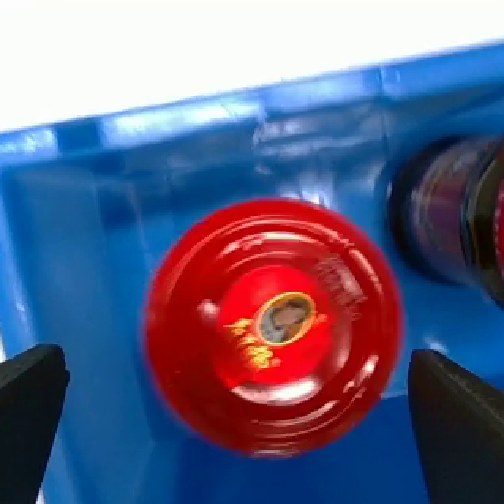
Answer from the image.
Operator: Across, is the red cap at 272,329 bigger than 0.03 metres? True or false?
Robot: true
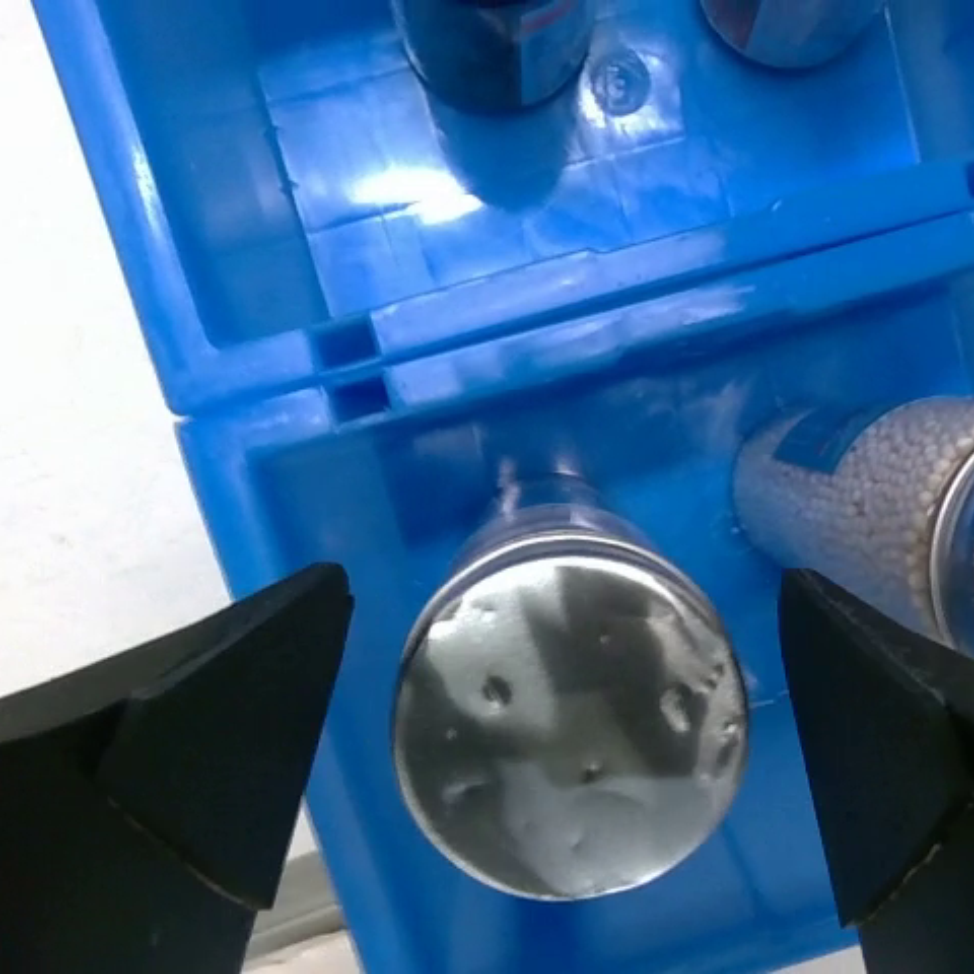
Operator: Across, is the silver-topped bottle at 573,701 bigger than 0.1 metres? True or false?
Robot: false
